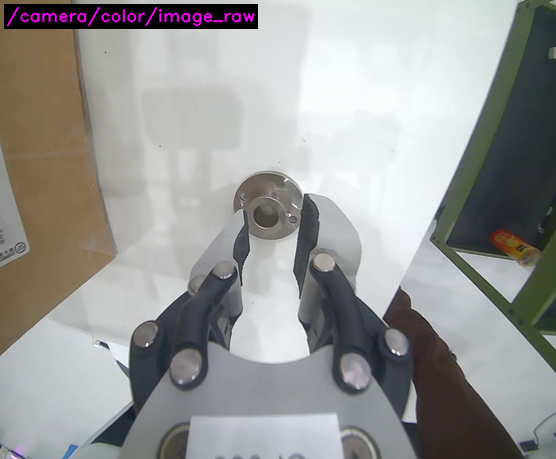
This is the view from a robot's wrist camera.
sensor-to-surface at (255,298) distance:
0.228 metres.
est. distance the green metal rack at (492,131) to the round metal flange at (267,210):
0.711 metres.
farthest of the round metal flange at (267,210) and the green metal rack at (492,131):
The green metal rack.
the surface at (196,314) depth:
0.071 metres.
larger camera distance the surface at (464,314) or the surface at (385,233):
The surface at (464,314).
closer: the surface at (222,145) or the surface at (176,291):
The surface at (222,145).
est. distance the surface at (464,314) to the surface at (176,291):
1.221 metres.
